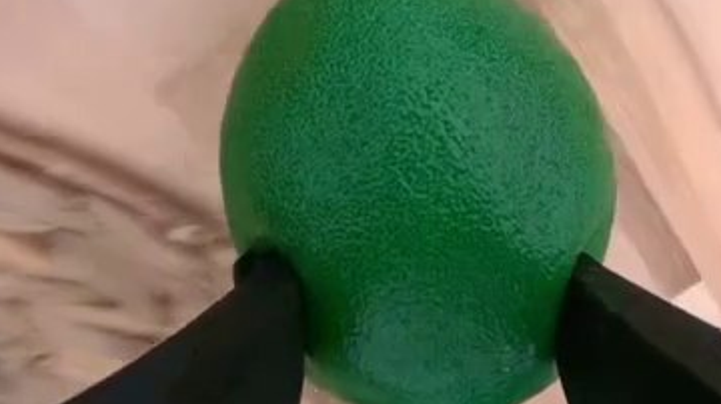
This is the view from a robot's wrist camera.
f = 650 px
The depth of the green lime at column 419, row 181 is 8 cm.
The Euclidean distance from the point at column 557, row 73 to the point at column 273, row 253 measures 5 cm.
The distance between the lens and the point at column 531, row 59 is 8 cm.
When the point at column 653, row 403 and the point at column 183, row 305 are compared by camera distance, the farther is the point at column 183, row 305.
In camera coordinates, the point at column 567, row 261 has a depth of 9 cm.
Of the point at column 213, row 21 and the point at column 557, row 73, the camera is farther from the point at column 213, row 21.
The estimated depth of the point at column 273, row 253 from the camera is 9 cm.
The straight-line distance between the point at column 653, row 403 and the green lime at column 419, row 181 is 4 cm.
